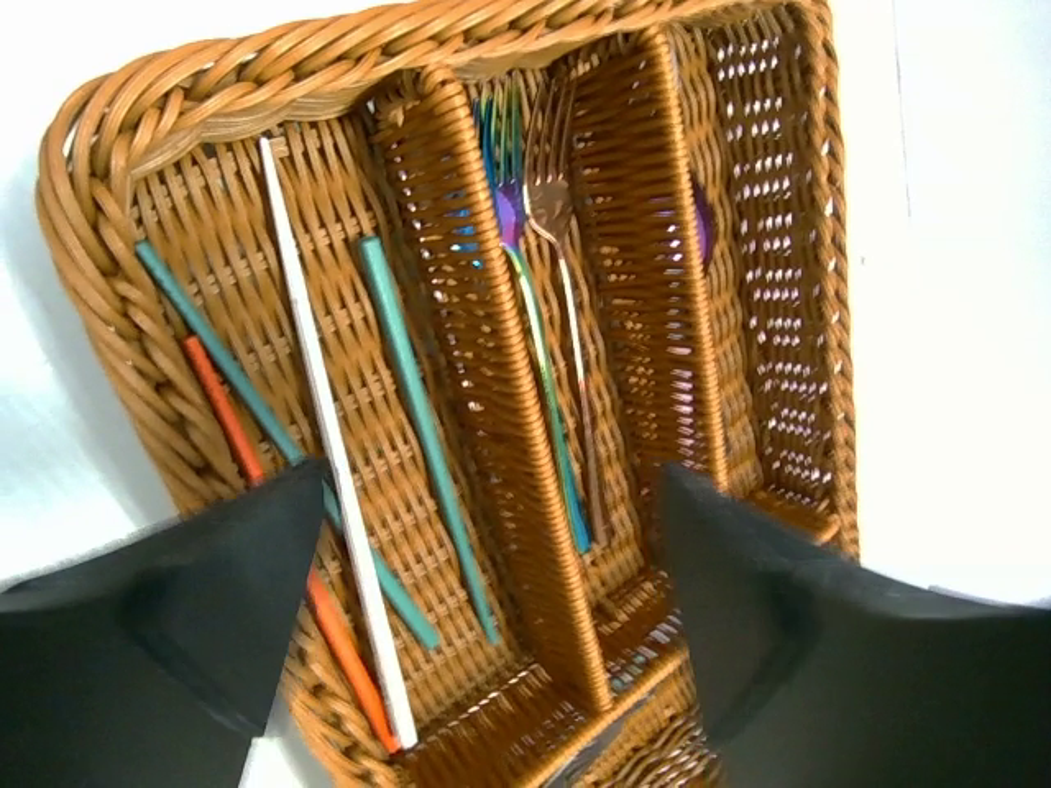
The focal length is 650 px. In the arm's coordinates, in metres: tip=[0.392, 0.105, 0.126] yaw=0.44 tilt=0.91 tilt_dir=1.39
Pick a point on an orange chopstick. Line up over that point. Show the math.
Orange chopstick: pixel (330, 619)
Spot straight below the gripper: (335, 405)
Offset right in the picture ≈ -0.005 m
Offset up in the picture ≈ -0.082 m
Picture right, in the arm's axes = (cos(yaw), sin(yaw)) = (cos(0.44), sin(0.44)) = (0.905, 0.426)
Picture up, in the arm's axes = (-sin(yaw), cos(yaw)) = (-0.426, 0.905)
Move = offset right * picture right + offset up * picture up = -0.005 * (0.905, 0.426) + (-0.082) * (-0.426, 0.905) = (0.030, -0.076) m
Target = tip + move = (0.392, 0.105) + (0.030, -0.076) = (0.422, 0.029) m
Length of the move = sqrt(0.030^2 + (-0.076)^2) = 0.082 m
Lined up before the move (within 0.02 m)? 0.082 >= 0.02, so no
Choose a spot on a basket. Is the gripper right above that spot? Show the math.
Basket: pixel (746, 77)
Spot straight below the gripper: (335, 405)
Offset right in the picture ≈ 0.187 m
Offset up in the picture ≈ 0.133 m
Picture right, in the arm's axes = (cos(yaw), sin(yaw)) = (cos(0.44), sin(0.44)) = (0.905, 0.426)
Picture up, in the arm's axes = (-sin(yaw), cos(yaw)) = (-0.426, 0.905)
Move = offset right * picture right + offset up * picture up = 0.187 * (0.905, 0.426) + 0.133 * (-0.426, 0.905) = (0.113, 0.200) m
Target = tip + move = (0.392, 0.105) + (0.113, 0.200) = (0.505, 0.305) m
Length of the move = sqrt(0.113^2 + 0.200^2) = 0.230 m
Lined up (within 0.02 m)? 0.230 >= 0.02, so no
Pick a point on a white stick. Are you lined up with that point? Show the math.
White stick: pixel (378, 624)
Spot straight below the gripper: (335, 405)
Offset right in the picture ≈ 0.011 m
Offset up in the picture ≈ -0.087 m
Picture right, in the arm's axes = (cos(yaw), sin(yaw)) = (cos(0.44), sin(0.44)) = (0.905, 0.426)
Picture up, in the arm's axes = (-sin(yaw), cos(yaw)) = (-0.426, 0.905)
Move = offset right * picture right + offset up * picture up = 0.011 * (0.905, 0.426) + (-0.087) * (-0.426, 0.905) = (0.047, -0.074) m
Target = tip + move = (0.392, 0.105) + (0.047, -0.074) = (0.439, 0.031) m
Length of the move = sqrt(0.047^2 + (-0.074)^2) = 0.088 m
Lined up (within 0.02 m)? 0.088 >= 0.02, so no
